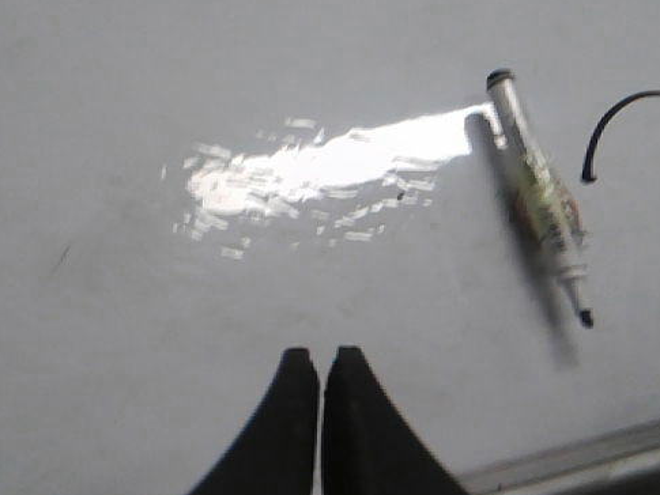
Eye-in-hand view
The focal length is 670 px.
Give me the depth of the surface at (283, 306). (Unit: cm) about 28.9 cm
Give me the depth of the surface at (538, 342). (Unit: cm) about 29.9 cm
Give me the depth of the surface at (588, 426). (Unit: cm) about 28.7 cm
